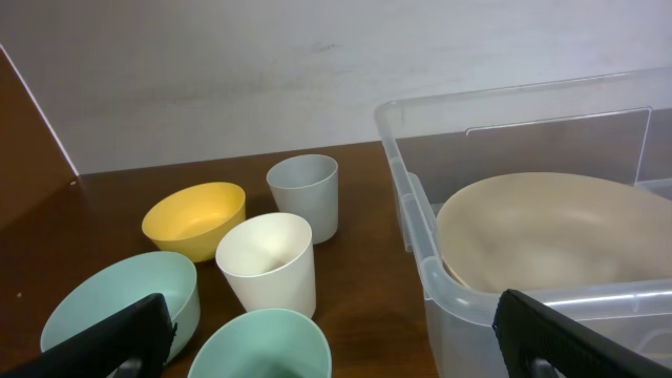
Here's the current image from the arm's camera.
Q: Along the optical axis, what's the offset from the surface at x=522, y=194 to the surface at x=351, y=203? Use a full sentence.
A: The front-to-back separation from the surface at x=522, y=194 back to the surface at x=351, y=203 is 12.5 cm.
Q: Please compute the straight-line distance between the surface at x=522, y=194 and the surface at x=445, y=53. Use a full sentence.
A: Going straight from the surface at x=522, y=194 to the surface at x=445, y=53 covers 31.5 cm.
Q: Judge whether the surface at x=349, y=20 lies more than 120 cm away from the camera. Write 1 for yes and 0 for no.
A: 0
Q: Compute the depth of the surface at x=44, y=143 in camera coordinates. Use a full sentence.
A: The depth of the surface at x=44, y=143 is 60.6 cm.
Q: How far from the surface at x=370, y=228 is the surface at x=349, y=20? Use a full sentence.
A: Between the surface at x=349, y=20 and the surface at x=370, y=228, the distance is 33.4 cm.
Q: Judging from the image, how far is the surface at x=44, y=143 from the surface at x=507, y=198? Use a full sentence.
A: The actual distance between the surface at x=44, y=143 and the surface at x=507, y=198 is close to 75.0 cm.
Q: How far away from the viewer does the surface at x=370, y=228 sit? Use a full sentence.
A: Looking through the camera, the surface at x=370, y=228 is about 40.1 cm away.
